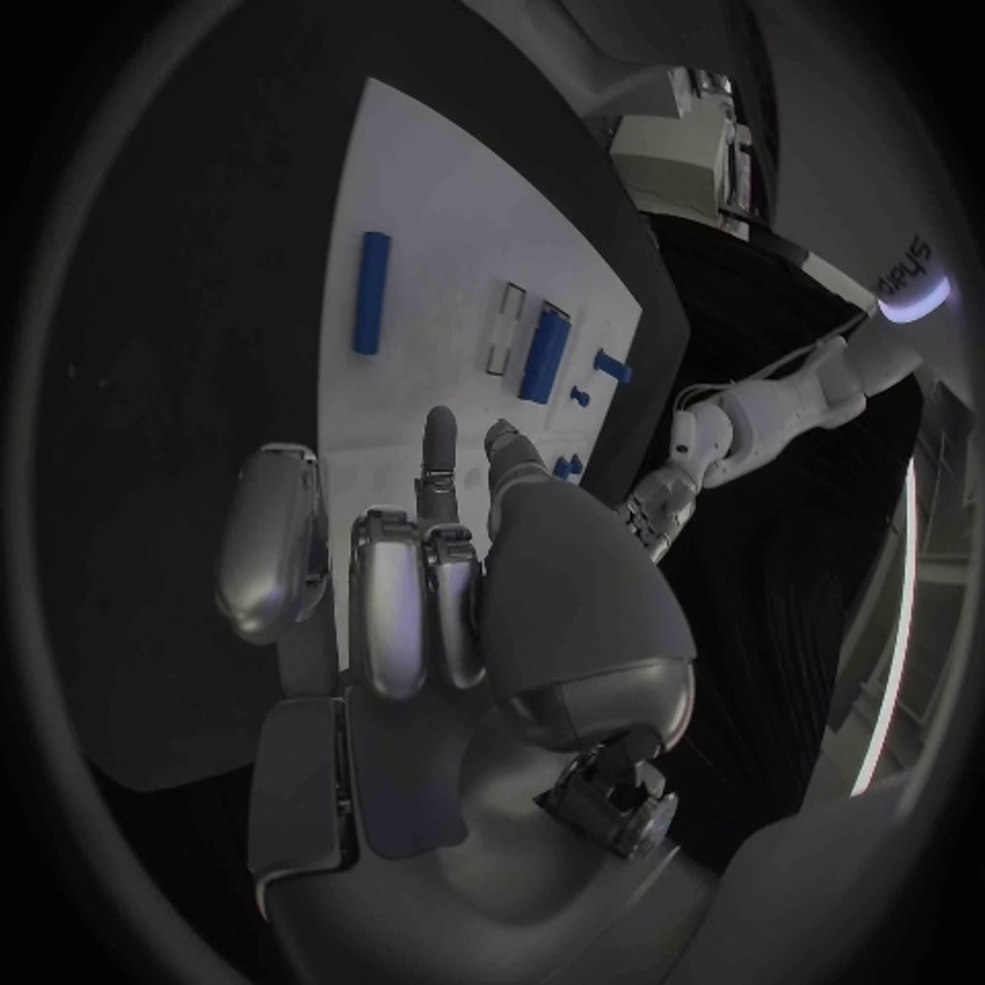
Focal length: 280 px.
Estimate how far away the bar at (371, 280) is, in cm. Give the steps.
Physical size ≈ 5.2 cm
Endpoints: (363, 355), (377, 233)
Size in pixels = √((377 - 363)² + (355 - 233)²) = 123 px
Depth = focal length · physical size / size in pixels = 280 · 5.2 / 123 = 11.8 cm
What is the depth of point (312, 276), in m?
0.110
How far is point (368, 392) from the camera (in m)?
0.158
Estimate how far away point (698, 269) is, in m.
0.951
